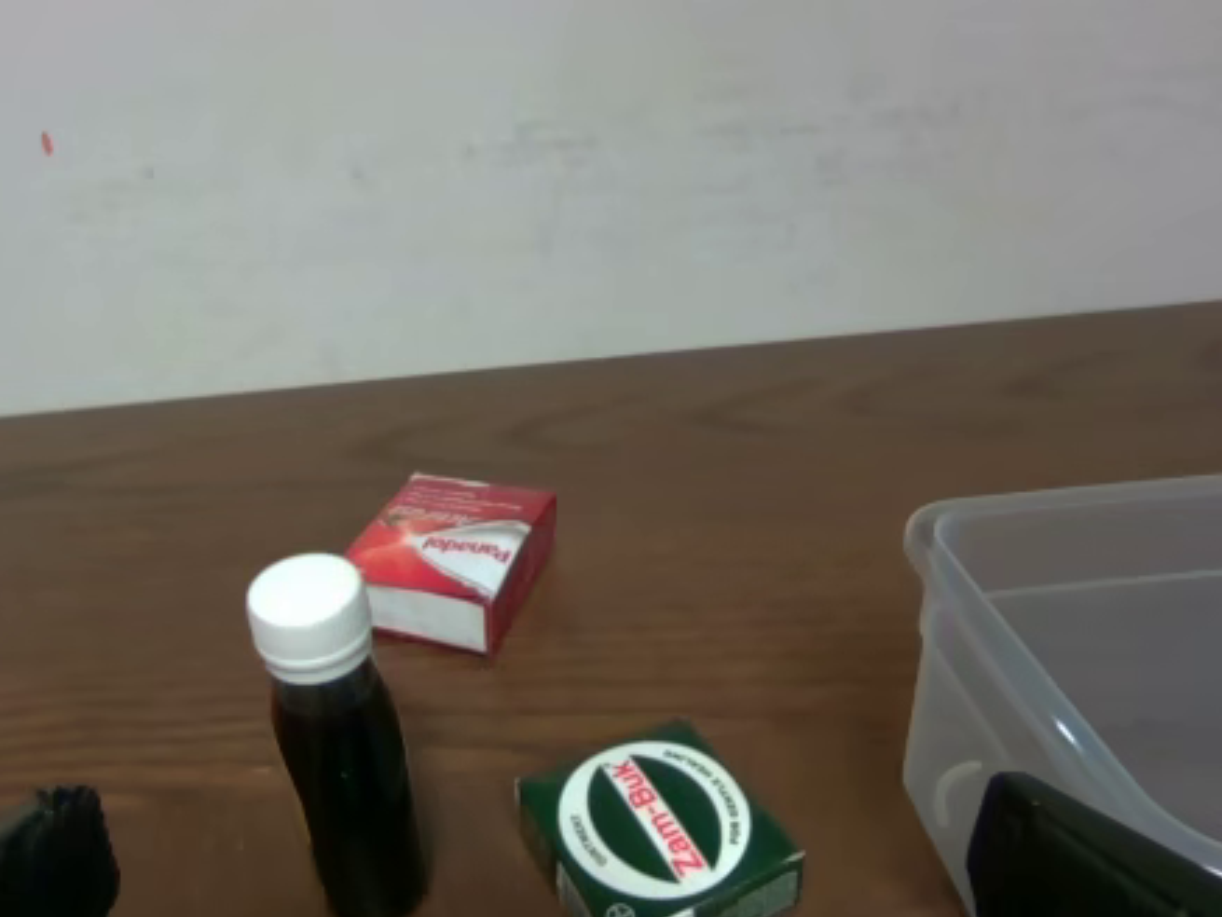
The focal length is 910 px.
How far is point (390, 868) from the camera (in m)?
0.259
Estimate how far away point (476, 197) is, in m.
0.553
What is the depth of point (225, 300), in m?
0.576
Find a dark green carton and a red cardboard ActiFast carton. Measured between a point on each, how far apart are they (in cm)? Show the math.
Dark green carton: pixel (669, 862), depth ≈ 25.0 cm
Red cardboard ActiFast carton: pixel (451, 549), depth ≈ 37.5 cm
Difference in the image plane ≈ 10.6 cm
Depth difference = 37.5 - 25.0 = 12.5 cm
Distance = √(difference in the image plane² + depth difference²) = √(10.6² + 12.5²) = 16.4 cm
